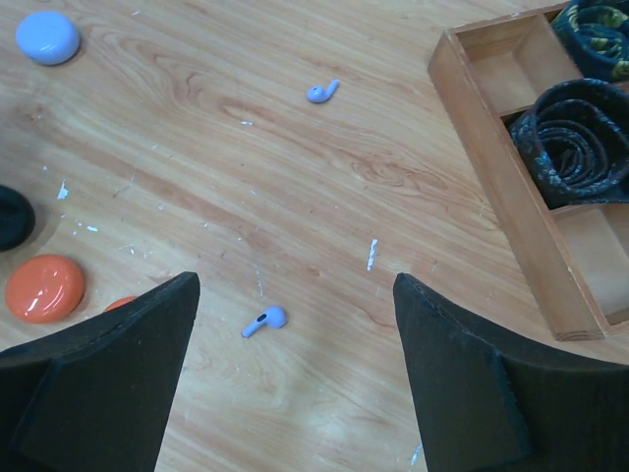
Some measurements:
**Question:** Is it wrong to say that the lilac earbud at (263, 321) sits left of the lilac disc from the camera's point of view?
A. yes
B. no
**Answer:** A. yes

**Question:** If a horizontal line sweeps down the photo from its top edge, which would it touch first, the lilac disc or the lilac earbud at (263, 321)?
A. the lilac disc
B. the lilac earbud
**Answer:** A. the lilac disc

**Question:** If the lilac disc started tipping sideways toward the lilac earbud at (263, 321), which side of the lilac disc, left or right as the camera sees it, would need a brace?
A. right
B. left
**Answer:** A. right

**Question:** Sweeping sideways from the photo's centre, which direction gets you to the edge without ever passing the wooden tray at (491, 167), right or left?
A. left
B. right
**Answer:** A. left

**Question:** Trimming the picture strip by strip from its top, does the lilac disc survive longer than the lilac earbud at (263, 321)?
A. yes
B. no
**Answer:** B. no

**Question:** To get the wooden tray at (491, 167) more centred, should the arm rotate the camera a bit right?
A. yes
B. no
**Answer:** A. yes

